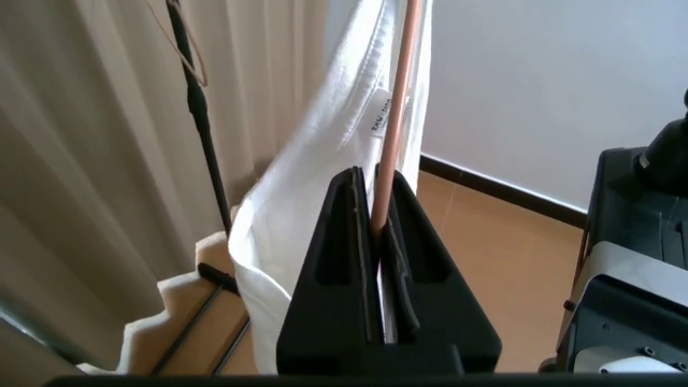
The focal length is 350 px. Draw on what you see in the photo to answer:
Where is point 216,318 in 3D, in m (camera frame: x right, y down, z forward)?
(-0.426, 0.427, 1.190)

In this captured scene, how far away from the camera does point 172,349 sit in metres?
1.102

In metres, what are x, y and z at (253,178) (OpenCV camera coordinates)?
(-0.368, -0.063, 1.462)

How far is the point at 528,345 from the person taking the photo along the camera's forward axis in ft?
4.073

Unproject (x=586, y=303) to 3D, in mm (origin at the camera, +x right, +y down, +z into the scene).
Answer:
(274, 122, 385)

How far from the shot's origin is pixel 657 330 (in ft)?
1.156

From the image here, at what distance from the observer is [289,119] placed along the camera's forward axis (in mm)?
1521

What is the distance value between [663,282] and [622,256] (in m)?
0.041

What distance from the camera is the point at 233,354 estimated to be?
1.115 meters

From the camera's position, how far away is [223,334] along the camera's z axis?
1.153 m

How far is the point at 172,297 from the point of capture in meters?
1.221

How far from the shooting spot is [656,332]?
35.2cm

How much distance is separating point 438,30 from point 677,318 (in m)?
1.270

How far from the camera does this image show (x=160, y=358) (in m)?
1.084

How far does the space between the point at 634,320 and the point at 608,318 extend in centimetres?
2.2
